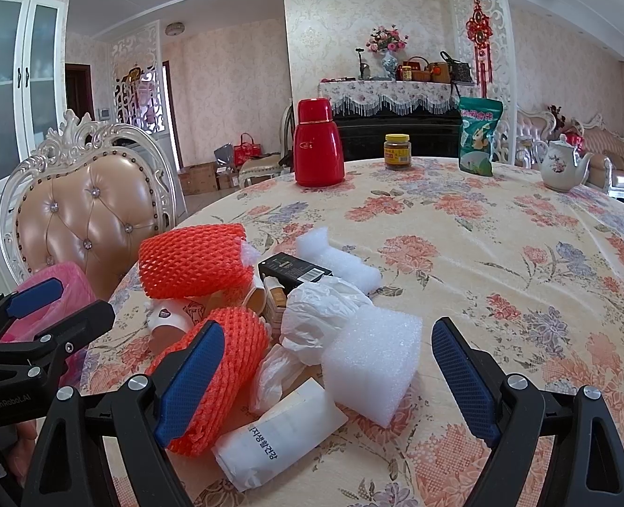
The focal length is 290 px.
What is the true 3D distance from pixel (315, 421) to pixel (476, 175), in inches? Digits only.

32.7

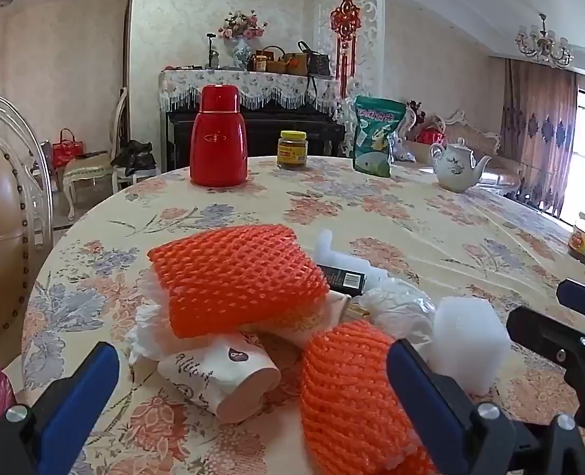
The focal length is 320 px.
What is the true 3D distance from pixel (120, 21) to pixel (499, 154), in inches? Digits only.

242.5

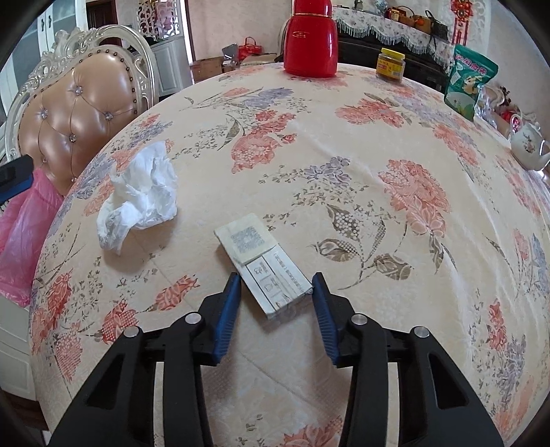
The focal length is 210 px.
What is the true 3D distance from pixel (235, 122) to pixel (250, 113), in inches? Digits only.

1.3

